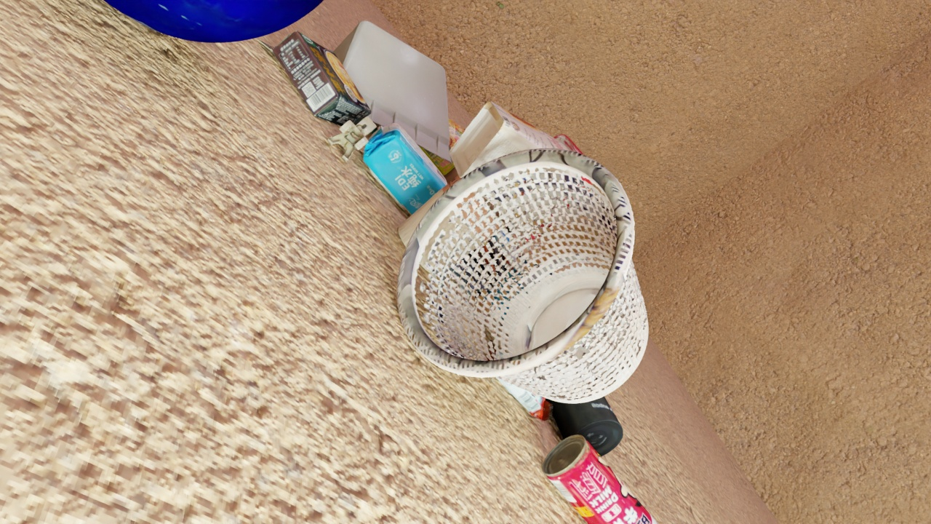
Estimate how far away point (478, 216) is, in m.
1.002
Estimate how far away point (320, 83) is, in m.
0.847
